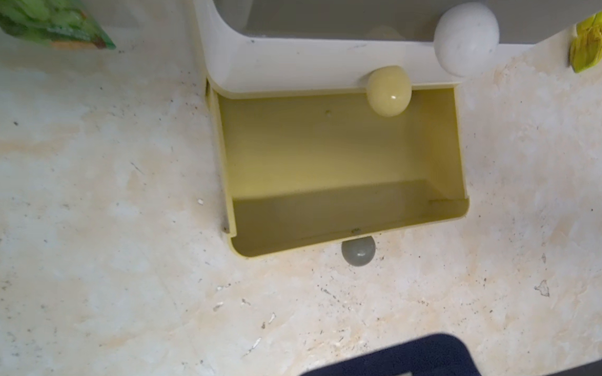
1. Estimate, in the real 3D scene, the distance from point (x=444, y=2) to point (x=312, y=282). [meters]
0.231 meters
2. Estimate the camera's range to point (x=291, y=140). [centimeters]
30.8 centimeters
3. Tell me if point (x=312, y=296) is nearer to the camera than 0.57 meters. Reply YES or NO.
YES
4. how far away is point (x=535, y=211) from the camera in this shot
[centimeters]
39.1 centimeters
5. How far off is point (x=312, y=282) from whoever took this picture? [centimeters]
30.9 centimeters
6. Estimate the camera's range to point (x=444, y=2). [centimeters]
13.8 centimeters
